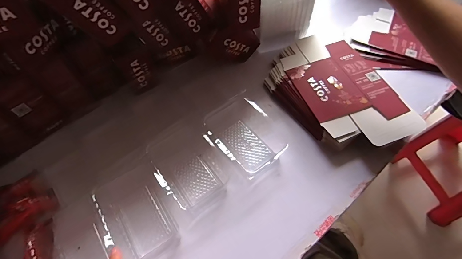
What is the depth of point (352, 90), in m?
0.42
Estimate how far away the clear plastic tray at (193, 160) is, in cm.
39.7
